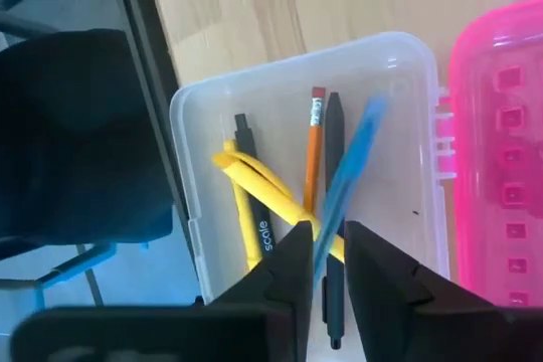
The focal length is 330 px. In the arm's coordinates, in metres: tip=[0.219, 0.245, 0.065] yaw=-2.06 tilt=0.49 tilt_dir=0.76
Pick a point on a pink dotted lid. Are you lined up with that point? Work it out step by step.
Pink dotted lid: pixel (541, 151)
Going straight down, the gripper lands at: (377, 194)
Offset right in the picture ≈ 0.067 m
Offset up in the picture ≈ 0.025 m
Picture right, in the arm's axes = (cos(yaw), sin(yaw)) = (cos(-2.06), sin(-2.06)) = (-0.470, -0.883)
Picture up, in the arm's axes = (-sin(yaw), cos(yaw)) = (0.883, -0.470)
Move = offset right · picture right + offset up · picture up = 0.067 · (-0.470, -0.883) + 0.025 · (0.883, -0.470) = (-0.009, -0.071) m
Target = tip + move = (0.219, 0.245) + (-0.009, -0.071) = (0.210, 0.174) m
Length of the move = √((-0.009)² + (-0.071)²) = 0.072 m
Lined up (within 0.02 m)? 0.072 ≥ 0.02, so no
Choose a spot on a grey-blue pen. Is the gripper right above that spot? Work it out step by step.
Grey-blue pen: pixel (342, 186)
Going straight down, the gripper lands at: (377, 194)
Offset right in the picture ≈ -0.013 m
Offset up in the picture ≈ 0.005 m
Picture right, in the arm's axes = (cos(yaw), sin(yaw)) = (cos(-2.06), sin(-2.06)) = (-0.470, -0.883)
Picture up, in the arm's axes = (-sin(yaw), cos(yaw)) = (0.883, -0.470)
Move = offset right · picture right + offset up · picture up = -0.013 · (-0.470, -0.883) + 0.005 · (0.883, -0.470) = (0.011, 0.009) m
Target = tip + move = (0.219, 0.245) + (0.011, 0.009) = (0.230, 0.254) m
Length of the move = √(0.011² + 0.009²) = 0.014 m
Lined up (within 0.02 m)? 0.014 < 0.02, so yes
